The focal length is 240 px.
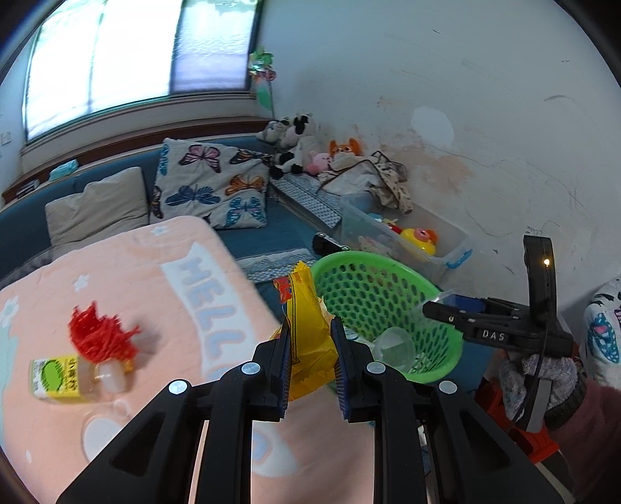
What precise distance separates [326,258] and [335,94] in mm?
1067

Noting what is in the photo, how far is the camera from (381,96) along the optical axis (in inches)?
32.40

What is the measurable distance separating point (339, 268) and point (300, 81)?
133.8 cm

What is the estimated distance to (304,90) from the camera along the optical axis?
115.1 centimetres

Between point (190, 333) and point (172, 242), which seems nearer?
point (190, 333)

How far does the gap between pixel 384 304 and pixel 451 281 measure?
0.567 metres

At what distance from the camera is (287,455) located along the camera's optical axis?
0.587 ft

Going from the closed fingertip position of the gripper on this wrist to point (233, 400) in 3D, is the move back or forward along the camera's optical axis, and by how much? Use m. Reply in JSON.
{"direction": "back", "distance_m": 0.071}

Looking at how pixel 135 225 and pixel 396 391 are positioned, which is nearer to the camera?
pixel 396 391

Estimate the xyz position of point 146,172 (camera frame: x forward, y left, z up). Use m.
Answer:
(0.894, 0.788, 0.440)

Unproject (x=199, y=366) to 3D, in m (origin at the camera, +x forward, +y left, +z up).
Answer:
(0.243, 0.131, -0.122)

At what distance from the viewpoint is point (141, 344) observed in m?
0.244

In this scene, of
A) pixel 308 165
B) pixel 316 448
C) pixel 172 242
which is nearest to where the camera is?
pixel 316 448

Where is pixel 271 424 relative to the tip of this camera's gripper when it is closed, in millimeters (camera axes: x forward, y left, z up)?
(74, 40, -132)

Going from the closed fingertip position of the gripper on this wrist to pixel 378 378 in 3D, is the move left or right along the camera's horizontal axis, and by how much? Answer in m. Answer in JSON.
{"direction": "right", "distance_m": 0.023}

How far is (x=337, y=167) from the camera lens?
3.347 ft

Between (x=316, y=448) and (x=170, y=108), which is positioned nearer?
(x=316, y=448)

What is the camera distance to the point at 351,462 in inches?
6.97

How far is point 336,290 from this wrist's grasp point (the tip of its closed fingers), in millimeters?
320

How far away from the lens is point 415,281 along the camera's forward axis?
1.399ft

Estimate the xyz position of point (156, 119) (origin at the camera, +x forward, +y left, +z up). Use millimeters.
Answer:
(1242, 1120, 1050)

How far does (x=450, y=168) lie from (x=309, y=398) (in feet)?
2.853

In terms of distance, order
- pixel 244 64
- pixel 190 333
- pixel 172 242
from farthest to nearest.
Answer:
pixel 244 64, pixel 172 242, pixel 190 333

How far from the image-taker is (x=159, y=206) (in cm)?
91.4

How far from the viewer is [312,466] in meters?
0.172

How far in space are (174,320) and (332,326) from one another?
0.271 m

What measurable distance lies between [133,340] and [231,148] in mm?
1080
